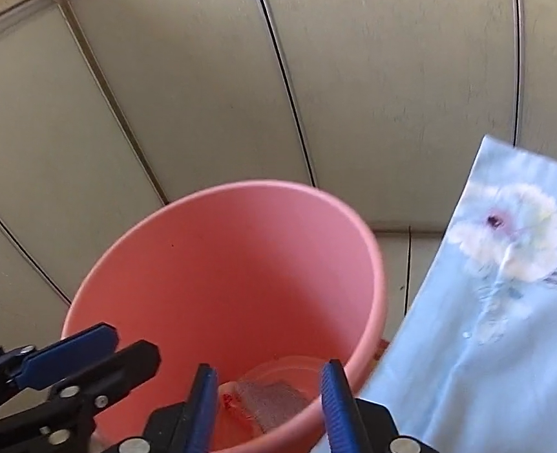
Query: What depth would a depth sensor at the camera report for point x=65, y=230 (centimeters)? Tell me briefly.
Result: 66.4 centimetres or so.
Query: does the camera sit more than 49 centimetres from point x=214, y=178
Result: yes
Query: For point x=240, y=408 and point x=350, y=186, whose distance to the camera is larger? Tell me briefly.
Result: It's point x=350, y=186.
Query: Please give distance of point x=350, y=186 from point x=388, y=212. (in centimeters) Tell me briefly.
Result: That's roughly 10.0 centimetres.
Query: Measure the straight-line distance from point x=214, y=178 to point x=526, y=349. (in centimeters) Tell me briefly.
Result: Somewhere around 77.0 centimetres.
